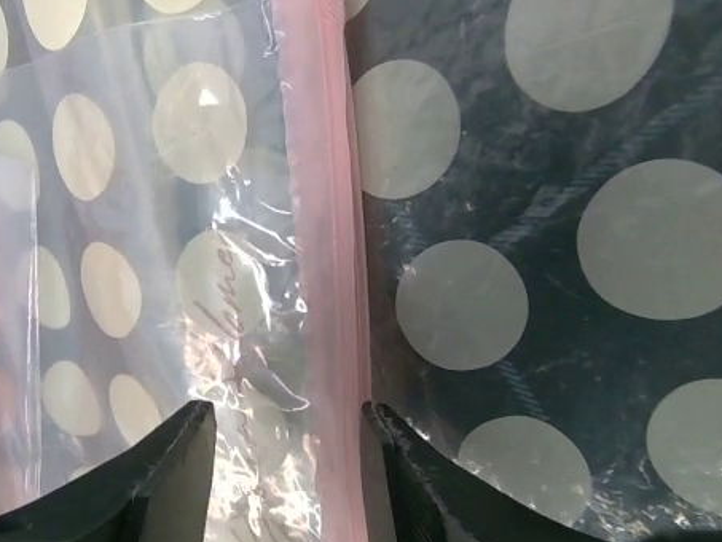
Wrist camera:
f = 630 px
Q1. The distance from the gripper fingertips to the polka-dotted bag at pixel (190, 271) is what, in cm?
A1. 5.4 cm from the fingertips.

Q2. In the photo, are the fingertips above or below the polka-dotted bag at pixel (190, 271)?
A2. In the photo, the fingertips are below the polka-dotted bag at pixel (190, 271).

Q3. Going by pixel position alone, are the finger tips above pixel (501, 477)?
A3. Yes.

